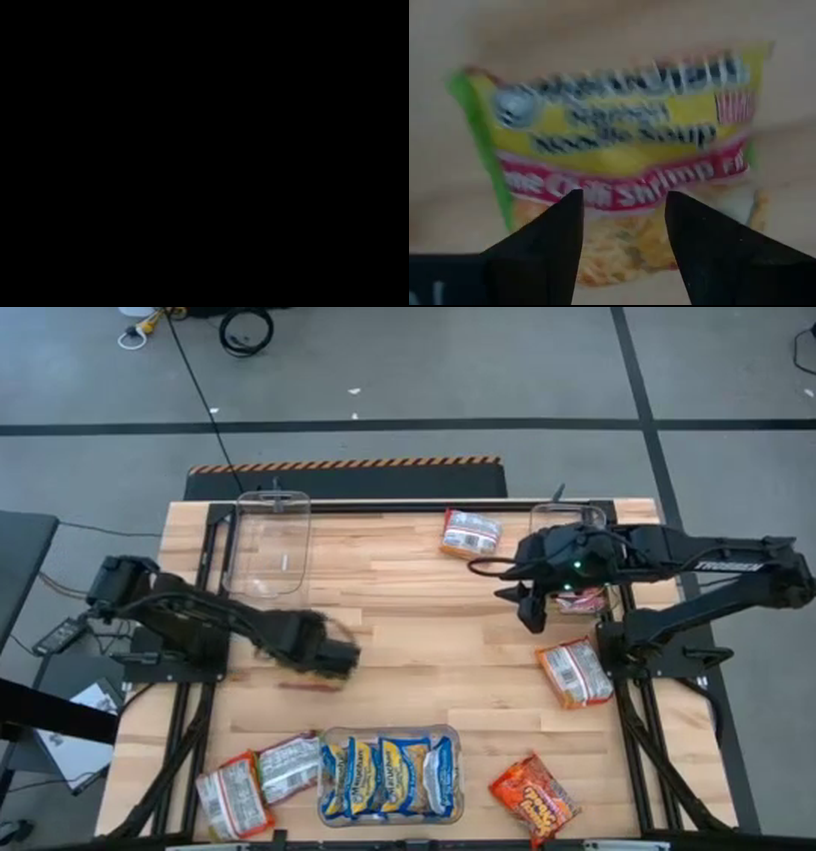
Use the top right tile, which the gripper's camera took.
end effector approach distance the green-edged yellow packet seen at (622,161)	1.4 cm
